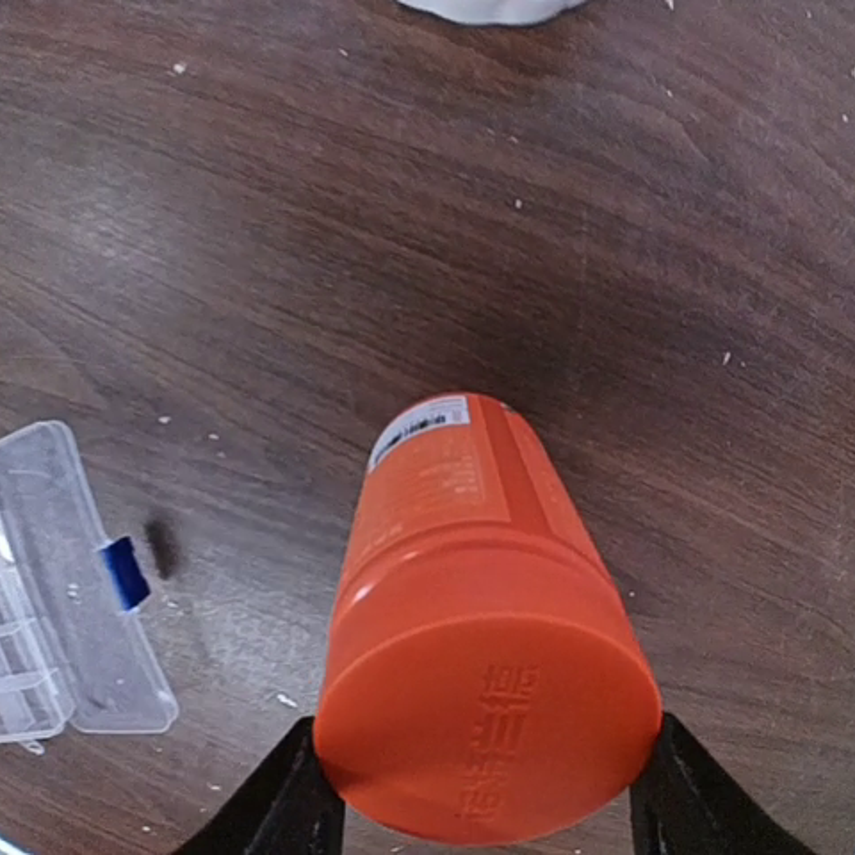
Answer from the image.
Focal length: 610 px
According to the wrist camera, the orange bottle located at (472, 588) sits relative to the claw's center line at 3 cm up.
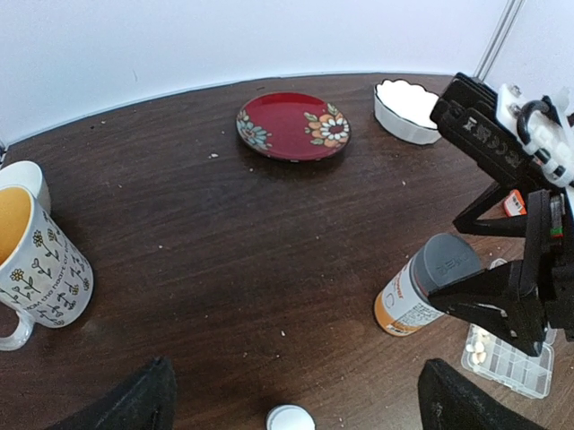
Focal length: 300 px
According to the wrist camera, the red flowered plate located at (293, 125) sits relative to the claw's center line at 4 cm up.
